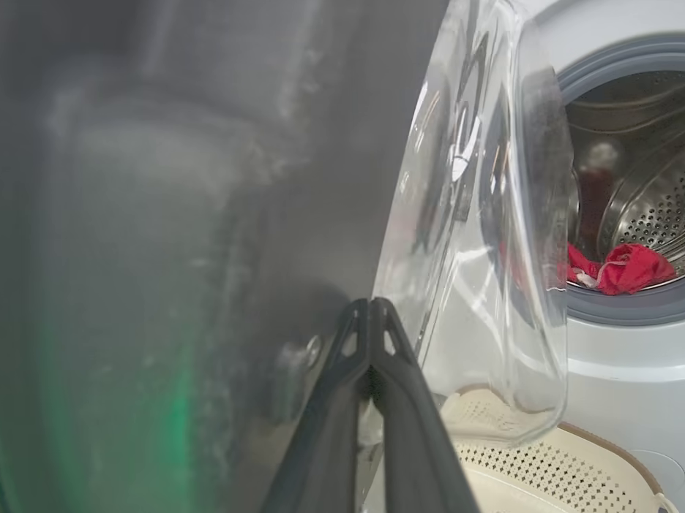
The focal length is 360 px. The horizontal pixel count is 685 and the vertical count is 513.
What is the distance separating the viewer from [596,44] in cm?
33.9

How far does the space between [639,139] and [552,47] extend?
0.383 meters

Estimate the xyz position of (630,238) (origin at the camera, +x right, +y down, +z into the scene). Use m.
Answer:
(0.573, -0.035, 0.661)

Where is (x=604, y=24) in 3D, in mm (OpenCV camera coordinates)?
(266, -237, 330)

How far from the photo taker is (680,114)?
531mm

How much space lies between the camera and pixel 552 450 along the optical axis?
0.524 meters

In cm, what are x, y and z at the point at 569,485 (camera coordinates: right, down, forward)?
(35.0, 35.8, 52.2)

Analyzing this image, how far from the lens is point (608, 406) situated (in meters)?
0.482

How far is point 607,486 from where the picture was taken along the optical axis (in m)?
0.483

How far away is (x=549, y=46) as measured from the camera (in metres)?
0.359

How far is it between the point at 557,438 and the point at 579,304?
0.215 metres

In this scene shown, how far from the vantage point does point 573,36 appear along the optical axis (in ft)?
1.139

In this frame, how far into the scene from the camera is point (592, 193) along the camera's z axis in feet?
2.158

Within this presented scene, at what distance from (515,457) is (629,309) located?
0.298 metres

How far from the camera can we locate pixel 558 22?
0.348 meters

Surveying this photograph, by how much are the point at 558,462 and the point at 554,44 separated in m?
0.584
